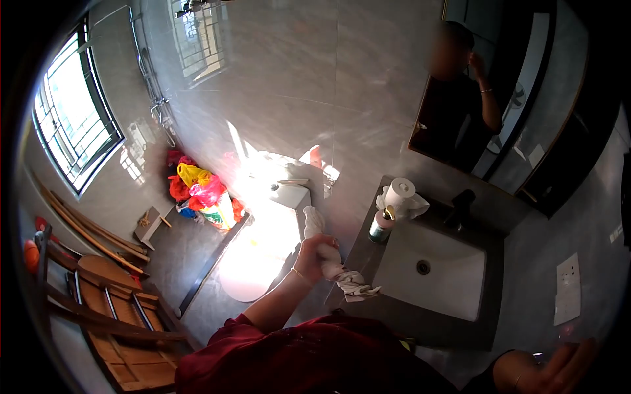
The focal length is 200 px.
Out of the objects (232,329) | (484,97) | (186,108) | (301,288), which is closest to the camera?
(232,329)

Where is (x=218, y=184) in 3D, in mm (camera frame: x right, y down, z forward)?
(-889, -120, 1475)

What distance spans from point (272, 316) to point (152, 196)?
6.815 feet

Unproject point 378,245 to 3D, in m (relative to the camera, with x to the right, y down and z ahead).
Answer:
(0.154, 0.142, 0.596)

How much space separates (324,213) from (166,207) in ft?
5.575

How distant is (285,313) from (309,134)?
0.603m

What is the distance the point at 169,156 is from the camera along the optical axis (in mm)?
1510

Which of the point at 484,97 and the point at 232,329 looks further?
the point at 484,97

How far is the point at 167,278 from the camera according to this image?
1.301 metres

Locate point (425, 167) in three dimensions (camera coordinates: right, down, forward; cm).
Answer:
(31.5, -10.3, 59.7)

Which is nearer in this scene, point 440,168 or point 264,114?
point 440,168

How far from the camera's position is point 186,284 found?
1289 mm

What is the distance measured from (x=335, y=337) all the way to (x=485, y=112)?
36.25 inches

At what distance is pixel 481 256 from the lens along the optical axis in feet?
1.996

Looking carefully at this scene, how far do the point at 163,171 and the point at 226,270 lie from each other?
4.653 feet

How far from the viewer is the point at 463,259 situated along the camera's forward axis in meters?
0.656

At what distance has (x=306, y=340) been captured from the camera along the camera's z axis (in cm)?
23.3

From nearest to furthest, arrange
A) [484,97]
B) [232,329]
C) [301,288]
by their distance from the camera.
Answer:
[232,329], [301,288], [484,97]

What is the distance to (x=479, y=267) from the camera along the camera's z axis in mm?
613

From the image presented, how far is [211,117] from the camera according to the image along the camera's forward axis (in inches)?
36.46

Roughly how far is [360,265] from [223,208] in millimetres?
1352

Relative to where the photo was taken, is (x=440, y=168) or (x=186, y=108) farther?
(x=186, y=108)

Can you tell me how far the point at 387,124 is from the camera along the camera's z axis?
0.565m
